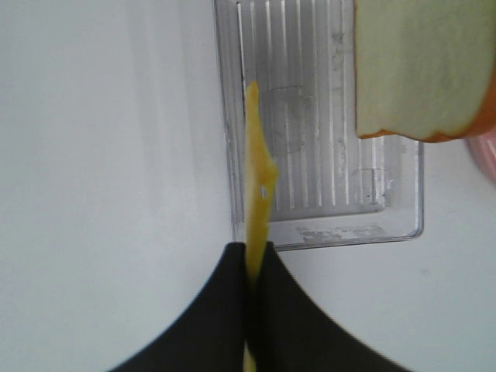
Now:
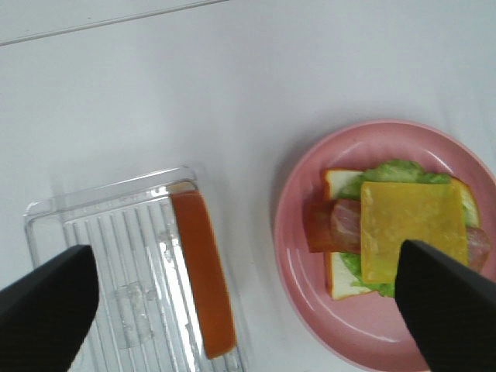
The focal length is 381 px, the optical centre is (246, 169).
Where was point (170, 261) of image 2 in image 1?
[338, 70]
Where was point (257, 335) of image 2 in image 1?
[415, 167]
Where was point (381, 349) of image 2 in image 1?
out of view
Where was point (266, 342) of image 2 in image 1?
[423, 176]
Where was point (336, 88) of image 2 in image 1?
out of view
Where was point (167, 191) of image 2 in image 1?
out of view
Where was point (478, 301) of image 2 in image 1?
on the gripper
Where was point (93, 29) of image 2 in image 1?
out of view
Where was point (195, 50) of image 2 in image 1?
out of view
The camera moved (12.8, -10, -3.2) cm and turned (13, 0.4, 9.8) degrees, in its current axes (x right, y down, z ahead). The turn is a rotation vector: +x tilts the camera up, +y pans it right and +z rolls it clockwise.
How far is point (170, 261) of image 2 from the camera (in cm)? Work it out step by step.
Match in image 1: (338, 70)
Lens distortion: small
Corrected for the turn = (338, 70) rotated by (-13, -0.4, -9.8) degrees = (322, 145)
Shift in x = 322 - 170 = 152 px
Pixels from centre = 322 - 246 = 76 px
Depth = (focal length * move right - pixels from centre * move ahead) / shift = (381 * 12.8 - 76 * (-3.2)) / 152 = (4876.8 - (-243.2)) / 152 = 5120 / 152 = 33.7 cm
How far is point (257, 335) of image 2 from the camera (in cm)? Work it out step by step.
Match in image 1: (415, 167)
Lens distortion: small
Corrected for the turn = (415, 167) rotated by (-13, -0.4, -9.8) degrees = (419, 225)
Shift in x = 419 - 257 = 162 px
Pixels from centre = 419 - 246 = 173 px
Depth = (focal length * move right - pixels from centre * move ahead) / shift = (381 * 12.8 - 173 * (-3.2)) / 162 = (4876.8 - (-553.6)) / 162 = 5430.4 / 162 = 33.5 cm
